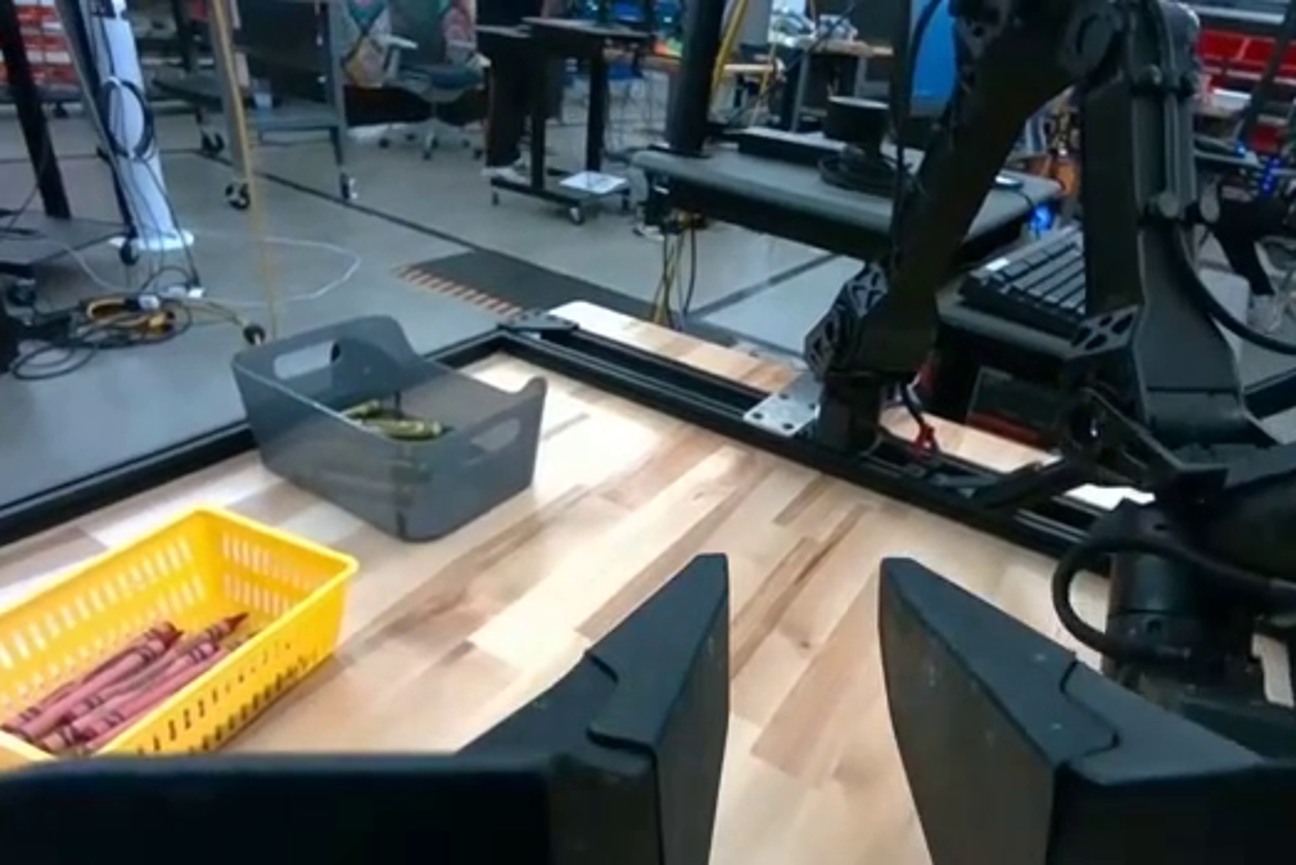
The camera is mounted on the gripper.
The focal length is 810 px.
Q: Before I pick it up, is the grey bin located at (417, 484) wider than 10 cm?
A: yes
Q: How far back from the lens is the yellow bin located at (214, 568)?
A: 45.5 cm
Q: Depth of the grey bin located at (417, 484) from the viewer?
A: 51.1 cm
